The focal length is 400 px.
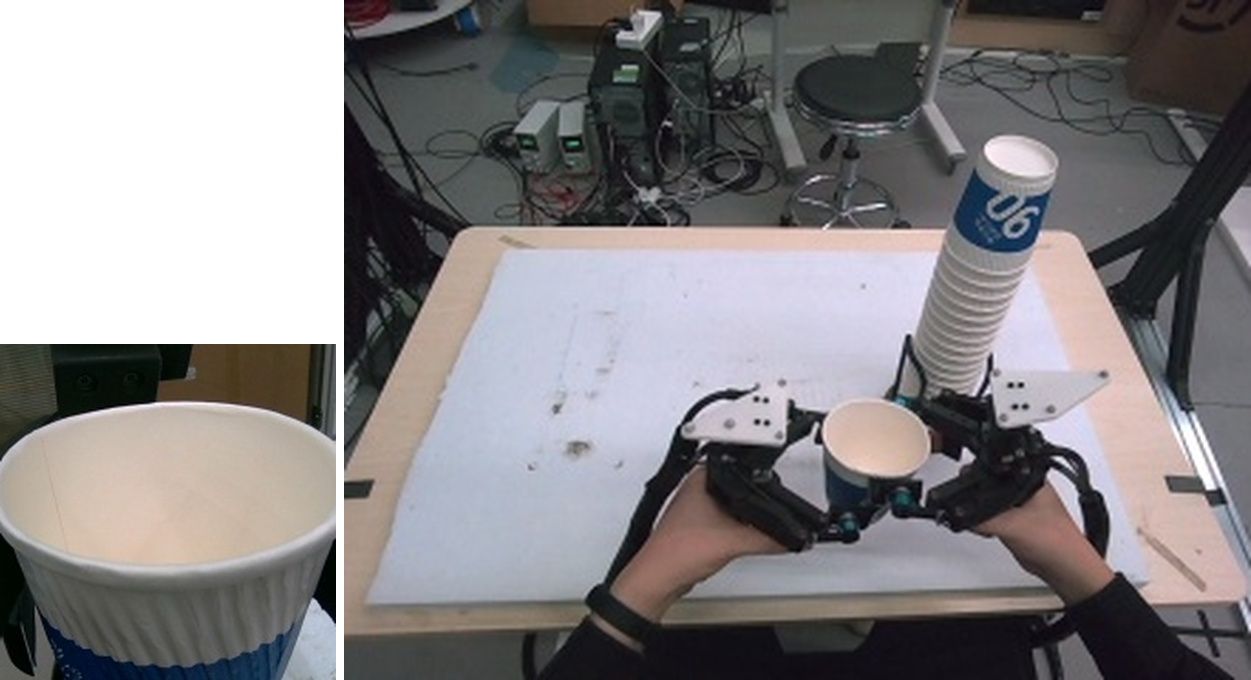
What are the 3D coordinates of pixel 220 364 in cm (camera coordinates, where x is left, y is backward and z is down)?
(-23.6, -190.3, -68.0)

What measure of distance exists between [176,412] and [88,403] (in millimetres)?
55

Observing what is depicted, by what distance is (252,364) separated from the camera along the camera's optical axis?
192.8 cm

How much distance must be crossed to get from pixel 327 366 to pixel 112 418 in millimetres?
2129

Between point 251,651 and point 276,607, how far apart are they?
0.035 feet

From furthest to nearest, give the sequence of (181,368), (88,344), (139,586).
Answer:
(181,368) → (88,344) → (139,586)

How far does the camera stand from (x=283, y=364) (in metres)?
1.96

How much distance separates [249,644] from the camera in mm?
74

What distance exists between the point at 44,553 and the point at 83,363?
0.10 metres

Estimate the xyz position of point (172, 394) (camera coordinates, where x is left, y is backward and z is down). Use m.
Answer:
(-0.017, -1.932, -0.560)

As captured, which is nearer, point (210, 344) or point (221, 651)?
point (221, 651)

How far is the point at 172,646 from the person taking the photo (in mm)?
70

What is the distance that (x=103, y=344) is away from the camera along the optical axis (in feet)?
0.49

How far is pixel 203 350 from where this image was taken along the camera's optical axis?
73.41 inches

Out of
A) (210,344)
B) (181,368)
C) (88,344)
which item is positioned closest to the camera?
(88,344)

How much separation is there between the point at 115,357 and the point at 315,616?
0.937 feet

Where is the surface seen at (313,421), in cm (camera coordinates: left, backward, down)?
(-73.3, -212.3, -45.8)

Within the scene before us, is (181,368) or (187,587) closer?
(187,587)

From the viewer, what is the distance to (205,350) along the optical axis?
6.121 feet

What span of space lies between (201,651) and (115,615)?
0.02 metres

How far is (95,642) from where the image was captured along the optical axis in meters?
0.07

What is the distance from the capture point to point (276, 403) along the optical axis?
2027 millimetres

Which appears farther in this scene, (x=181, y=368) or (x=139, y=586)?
(x=181, y=368)
